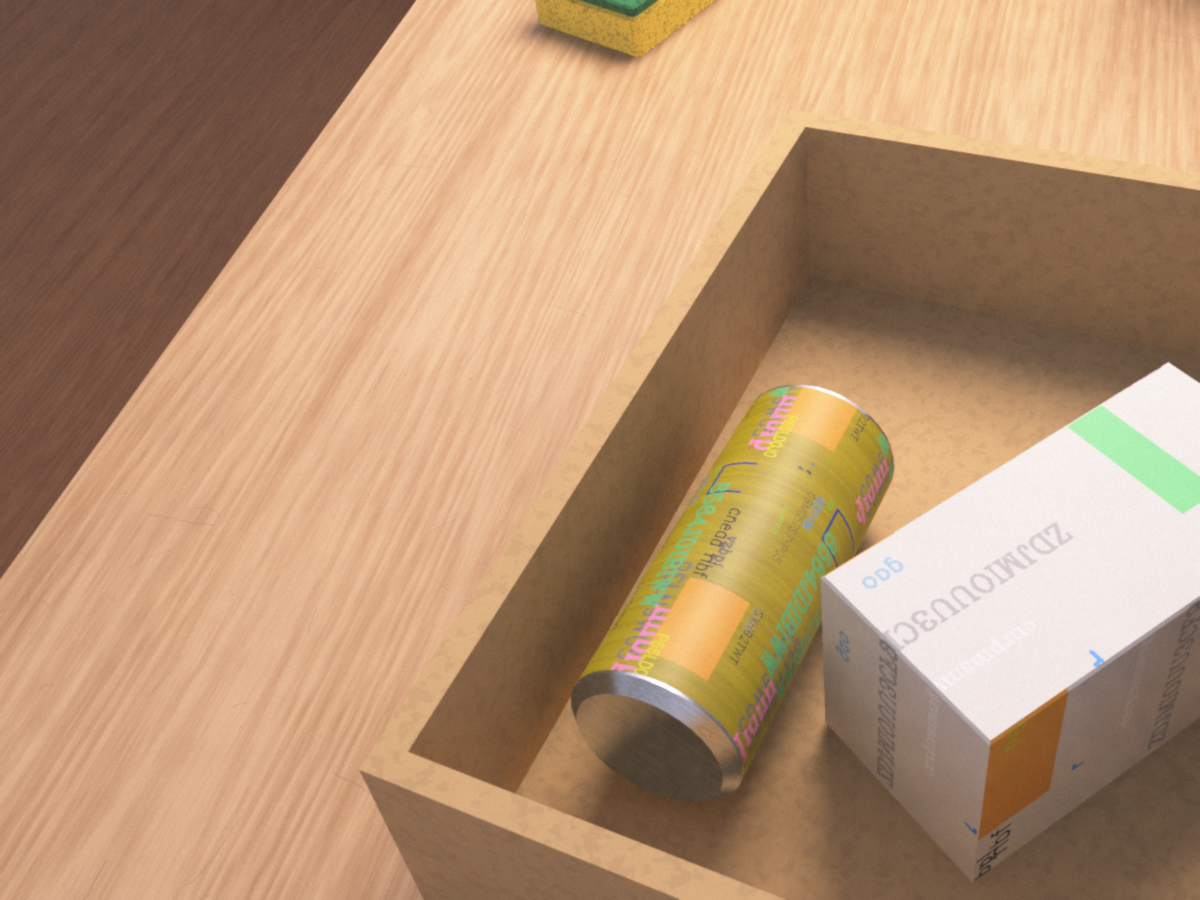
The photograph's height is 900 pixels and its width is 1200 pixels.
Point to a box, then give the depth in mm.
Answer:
[1028,627], 354 mm

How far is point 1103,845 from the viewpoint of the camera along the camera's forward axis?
0.389 metres

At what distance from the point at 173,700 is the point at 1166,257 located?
1.217 feet

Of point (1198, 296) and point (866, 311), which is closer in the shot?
point (1198, 296)

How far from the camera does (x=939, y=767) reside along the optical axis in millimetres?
367

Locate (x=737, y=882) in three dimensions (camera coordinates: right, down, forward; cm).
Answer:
(3.1, 9.8, 31.9)

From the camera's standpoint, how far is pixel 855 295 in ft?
1.825

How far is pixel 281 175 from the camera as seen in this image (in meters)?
1.814

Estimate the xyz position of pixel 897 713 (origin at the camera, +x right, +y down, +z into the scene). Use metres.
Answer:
(0.079, 0.070, 0.374)

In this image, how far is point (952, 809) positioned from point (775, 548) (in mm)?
86

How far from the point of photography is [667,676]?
373 millimetres

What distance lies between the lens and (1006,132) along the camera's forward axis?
62.1 cm

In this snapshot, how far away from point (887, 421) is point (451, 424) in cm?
16.5

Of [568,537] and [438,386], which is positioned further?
[438,386]

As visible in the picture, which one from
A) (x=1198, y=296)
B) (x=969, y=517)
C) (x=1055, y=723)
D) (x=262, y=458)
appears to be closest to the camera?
(x=1055, y=723)

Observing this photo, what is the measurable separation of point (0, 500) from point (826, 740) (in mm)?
1259

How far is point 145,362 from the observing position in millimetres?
1593

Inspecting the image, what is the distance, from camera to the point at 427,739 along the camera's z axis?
14.28 inches
